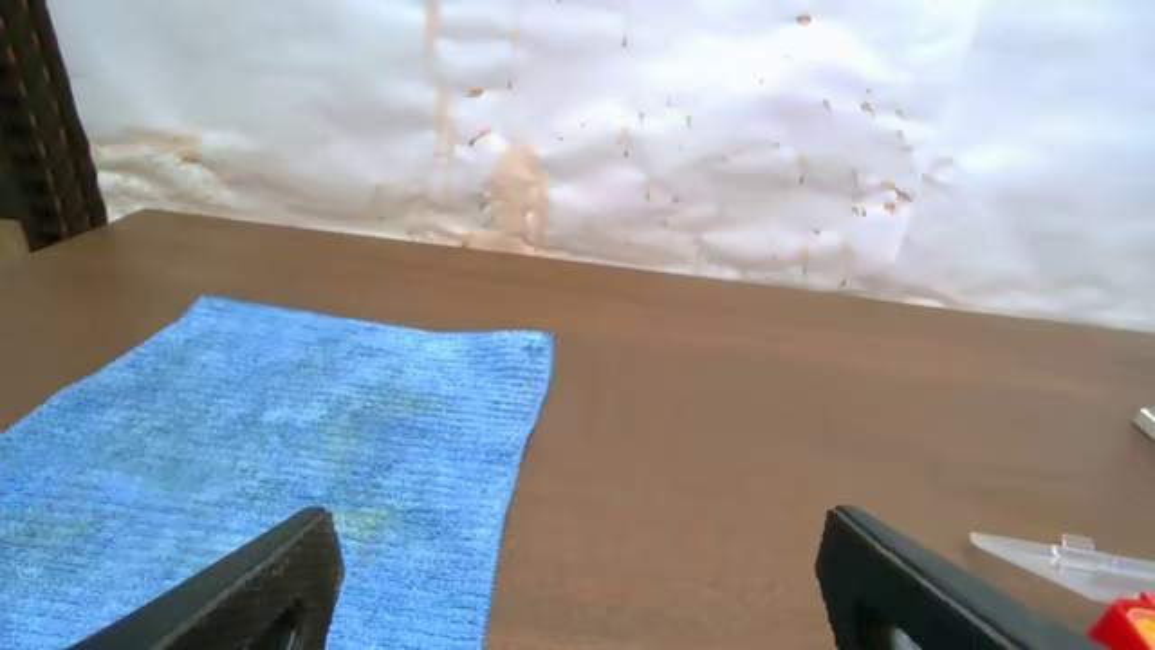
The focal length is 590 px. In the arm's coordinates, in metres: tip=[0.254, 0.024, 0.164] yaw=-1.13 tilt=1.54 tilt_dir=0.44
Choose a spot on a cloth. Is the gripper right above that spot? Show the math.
Cloth: pixel (273, 454)
Going straight down, the gripper lands: below the picture
Error right in the picture ~ -0.168 m
Error up in the picture ~ 0.181 m
Picture right, in the arm's axes = (cos(yaw), sin(yaw)) = (cos(-1.13), sin(-1.13)) = (0.427, -0.904)
Picture up, in the arm's axes = (-sin(yaw), cos(yaw)) = (0.904, 0.427)
Move = error right * picture right + error up * picture up = -0.168 * (0.427, -0.904) + 0.181 * (0.904, 0.427) = (0.092, 0.229) m
Goal = tip + move = (0.254, 0.024) + (0.092, 0.229) = (0.346, 0.253) m
Length of the move = sqrt(0.092**2 + 0.229**2) = 0.247 m
Lined up (within 0.02 m)? 0.247 >= 0.02, so no
